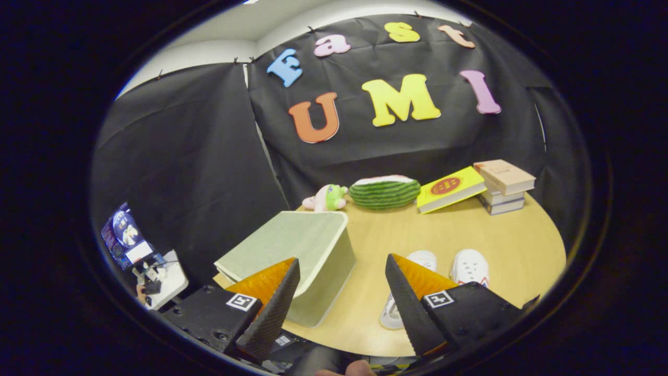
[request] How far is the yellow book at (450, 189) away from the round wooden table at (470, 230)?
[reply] Approx. 20.0 centimeters.
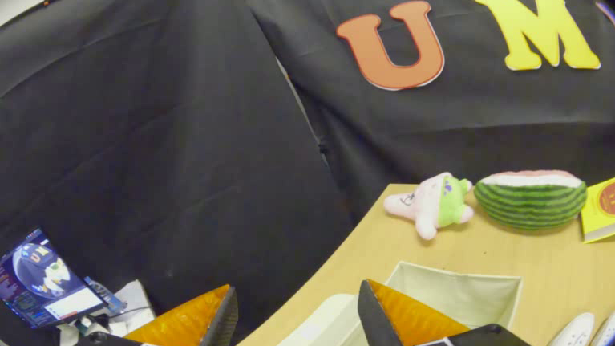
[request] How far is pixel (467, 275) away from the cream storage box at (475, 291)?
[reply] Approx. 4.2 centimeters.
